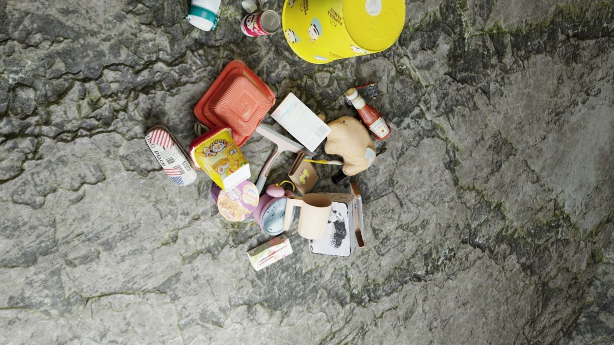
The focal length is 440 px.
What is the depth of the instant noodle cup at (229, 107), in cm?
111.7
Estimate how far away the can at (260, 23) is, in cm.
106.9
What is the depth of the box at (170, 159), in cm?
106.1
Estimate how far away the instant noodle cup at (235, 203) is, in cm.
114.7
